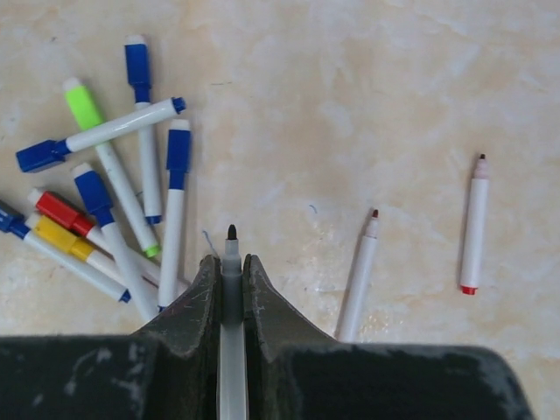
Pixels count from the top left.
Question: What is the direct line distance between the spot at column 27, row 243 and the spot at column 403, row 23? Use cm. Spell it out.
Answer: Twenty-seven centimetres.

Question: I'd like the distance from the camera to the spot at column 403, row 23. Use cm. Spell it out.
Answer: Twenty-four centimetres.

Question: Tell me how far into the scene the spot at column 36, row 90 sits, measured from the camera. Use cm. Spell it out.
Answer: Twenty-one centimetres.

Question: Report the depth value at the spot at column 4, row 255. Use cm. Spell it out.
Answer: Twenty-one centimetres.

